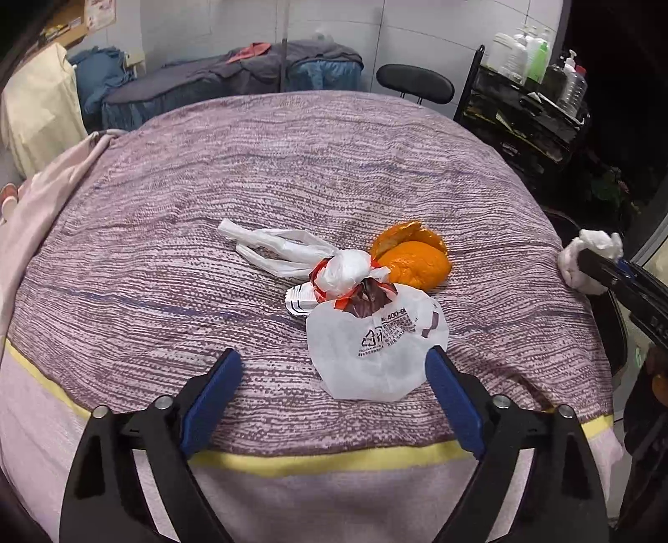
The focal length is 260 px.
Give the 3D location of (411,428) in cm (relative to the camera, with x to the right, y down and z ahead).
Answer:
(3.5, 6.8, 10.1)

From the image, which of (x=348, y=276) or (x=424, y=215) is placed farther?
(x=424, y=215)

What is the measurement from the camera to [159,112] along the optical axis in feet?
2.290

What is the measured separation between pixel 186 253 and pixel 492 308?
0.216 m

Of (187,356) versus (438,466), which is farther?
(187,356)

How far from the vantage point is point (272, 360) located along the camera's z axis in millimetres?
124

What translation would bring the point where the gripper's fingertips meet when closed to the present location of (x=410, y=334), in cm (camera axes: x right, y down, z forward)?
(4.1, -0.6, 0.1)

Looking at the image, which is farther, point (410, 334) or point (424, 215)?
point (424, 215)

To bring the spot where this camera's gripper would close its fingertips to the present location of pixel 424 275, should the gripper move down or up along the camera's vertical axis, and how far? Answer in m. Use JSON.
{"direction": "up", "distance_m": 0.038}

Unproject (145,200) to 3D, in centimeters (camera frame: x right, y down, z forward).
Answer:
(-18.8, -7.9, 19.3)

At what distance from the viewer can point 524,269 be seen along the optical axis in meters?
0.163

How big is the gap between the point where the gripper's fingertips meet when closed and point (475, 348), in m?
0.087

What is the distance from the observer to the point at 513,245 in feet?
0.580

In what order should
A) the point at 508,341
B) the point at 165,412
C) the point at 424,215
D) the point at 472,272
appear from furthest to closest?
the point at 424,215 → the point at 472,272 → the point at 508,341 → the point at 165,412

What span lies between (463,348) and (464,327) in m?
0.023

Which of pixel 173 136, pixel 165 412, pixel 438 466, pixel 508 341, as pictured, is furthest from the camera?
pixel 173 136

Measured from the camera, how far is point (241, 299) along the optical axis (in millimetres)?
147

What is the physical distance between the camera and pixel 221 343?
0.123 m

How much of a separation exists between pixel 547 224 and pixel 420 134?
17.1 centimetres

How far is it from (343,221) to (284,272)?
0.074 m

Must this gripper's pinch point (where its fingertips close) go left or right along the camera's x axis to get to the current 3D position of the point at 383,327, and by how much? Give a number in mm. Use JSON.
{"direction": "right", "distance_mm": 24}

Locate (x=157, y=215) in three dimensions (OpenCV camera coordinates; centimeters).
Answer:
(-15.5, -5.6, 17.8)

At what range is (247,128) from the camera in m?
0.246

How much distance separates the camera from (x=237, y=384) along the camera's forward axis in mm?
105

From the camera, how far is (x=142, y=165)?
23.5 cm

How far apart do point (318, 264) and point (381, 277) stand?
0.041 meters

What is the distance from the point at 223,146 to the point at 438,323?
260mm
